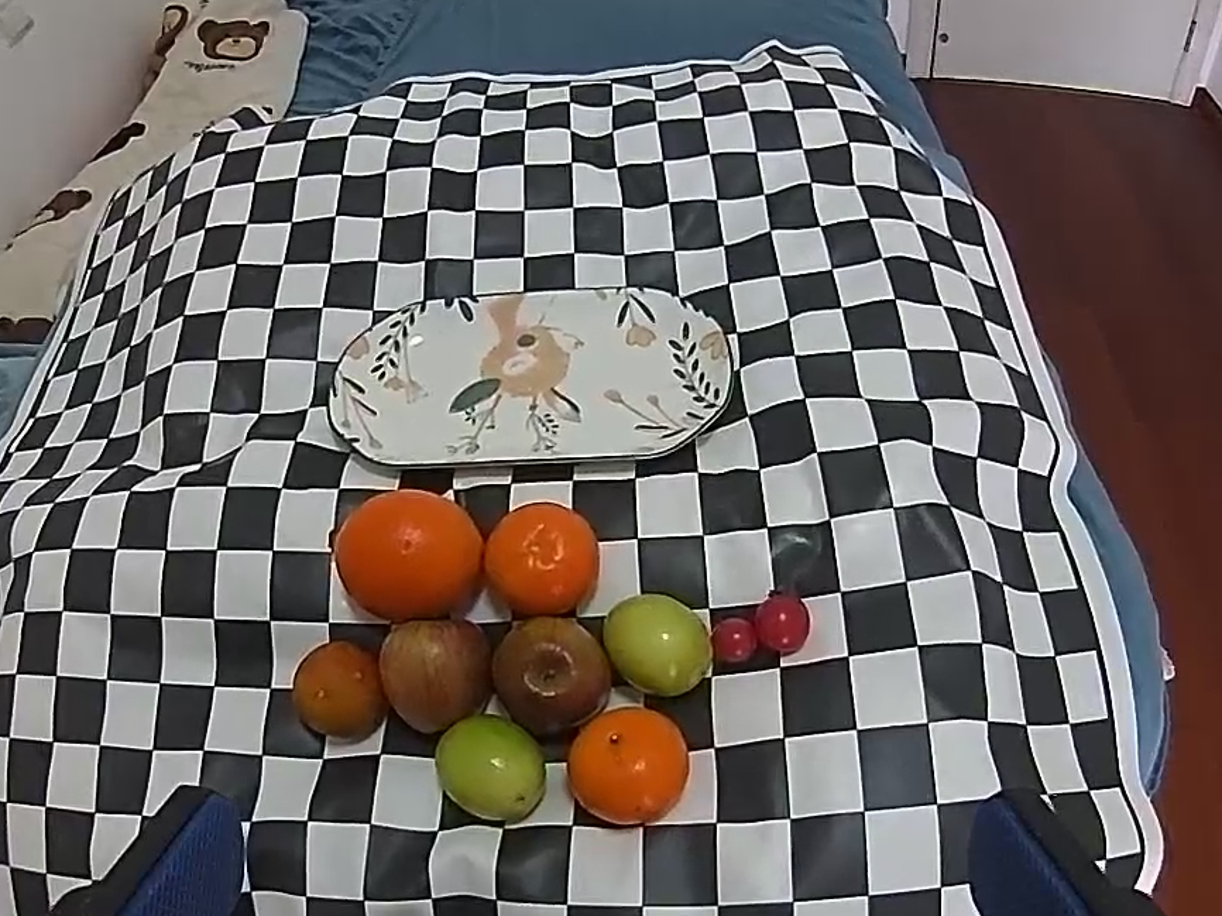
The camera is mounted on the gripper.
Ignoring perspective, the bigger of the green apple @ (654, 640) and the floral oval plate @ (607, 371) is the floral oval plate.
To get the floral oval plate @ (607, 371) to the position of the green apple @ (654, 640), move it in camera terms 2.4 cm to the right, 16.8 cm down and 13.3 cm back.
